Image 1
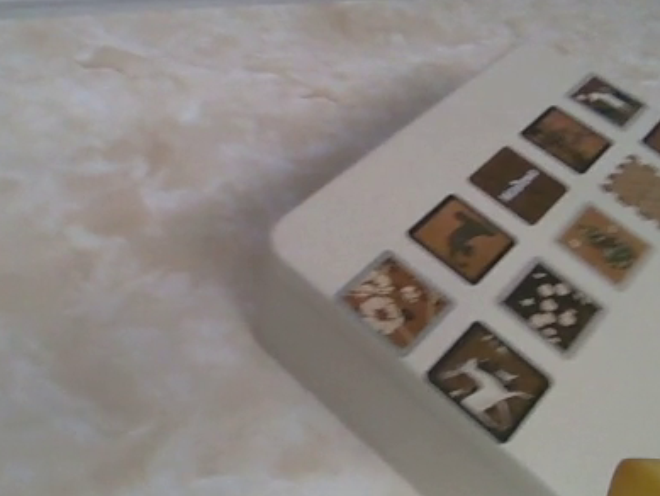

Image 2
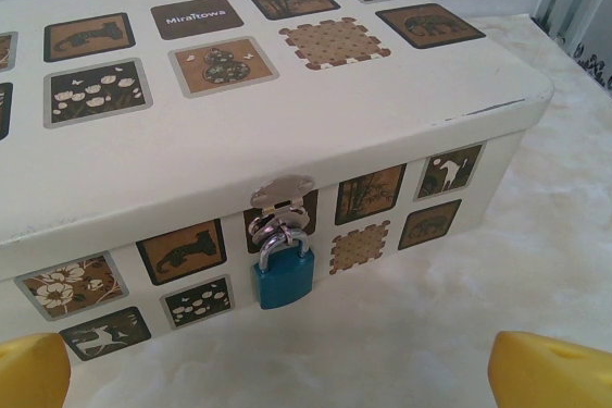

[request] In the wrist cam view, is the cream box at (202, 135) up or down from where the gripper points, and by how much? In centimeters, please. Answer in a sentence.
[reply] To bring the jaws onto the cream box at (202, 135) vertically in the wrist view, the gripper should travel 2.7 centimetres up.
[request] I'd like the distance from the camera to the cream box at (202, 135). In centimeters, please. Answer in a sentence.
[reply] Relative to the camera, the cream box at (202, 135) sits at a depth of 14.6 centimetres.
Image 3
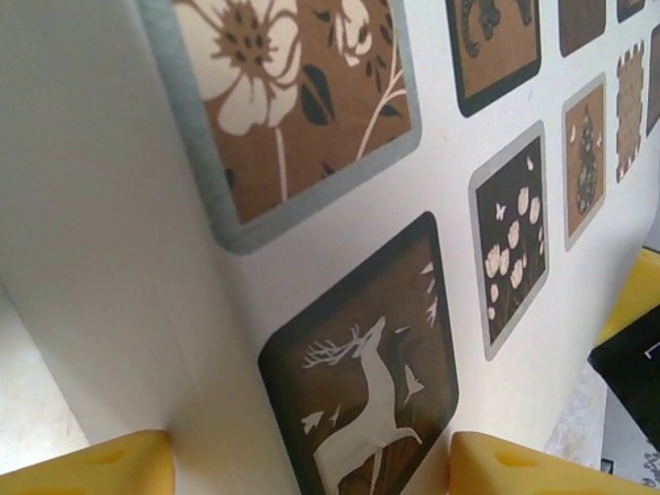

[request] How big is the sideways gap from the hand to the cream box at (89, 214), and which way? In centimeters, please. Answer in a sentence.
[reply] The lateral shift required before the jaws line up with the cream box at (89, 214) is 2.8 centimetres left.
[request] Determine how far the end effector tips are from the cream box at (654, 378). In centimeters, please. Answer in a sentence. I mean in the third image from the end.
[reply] From the end effector fingertips to the cream box at (654, 378) it is 24.1 centimetres.
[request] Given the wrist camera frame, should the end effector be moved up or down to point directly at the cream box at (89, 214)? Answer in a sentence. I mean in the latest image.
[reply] Aiming the end effector at the cream box at (89, 214) requires, in the camera image, a move up.
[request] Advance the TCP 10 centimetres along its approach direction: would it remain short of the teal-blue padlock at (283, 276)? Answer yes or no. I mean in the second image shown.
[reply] no
